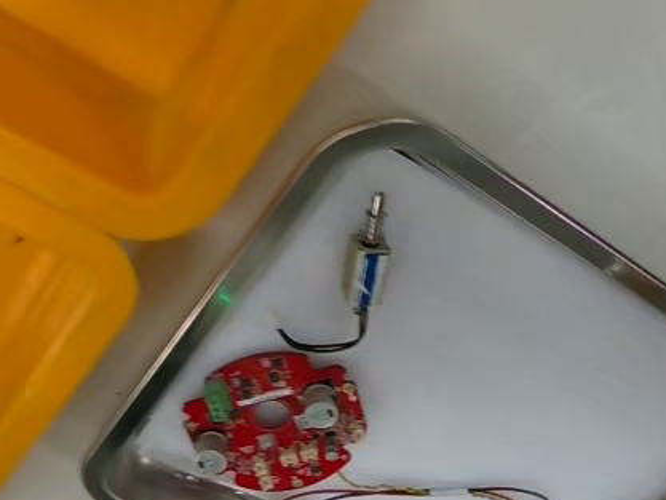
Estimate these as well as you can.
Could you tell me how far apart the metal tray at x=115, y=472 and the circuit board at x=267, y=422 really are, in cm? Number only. 8.2
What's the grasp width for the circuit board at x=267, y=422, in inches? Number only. 3.5
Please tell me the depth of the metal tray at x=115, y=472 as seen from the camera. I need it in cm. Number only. 32.4
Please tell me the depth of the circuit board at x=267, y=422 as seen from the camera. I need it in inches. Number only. 12.9
